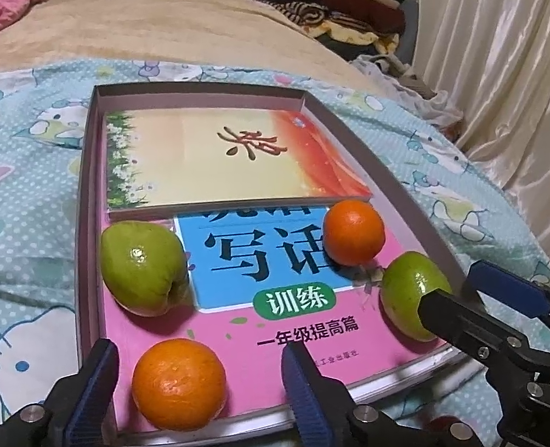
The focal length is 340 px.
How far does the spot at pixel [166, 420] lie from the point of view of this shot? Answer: Around 10.2 centimetres.
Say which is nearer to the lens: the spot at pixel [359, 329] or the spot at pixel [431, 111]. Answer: The spot at pixel [359, 329].
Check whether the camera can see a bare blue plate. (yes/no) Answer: No.
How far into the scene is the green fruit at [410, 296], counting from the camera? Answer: Around 17.3 centimetres.
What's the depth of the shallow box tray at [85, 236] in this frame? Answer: Around 15.3 centimetres.
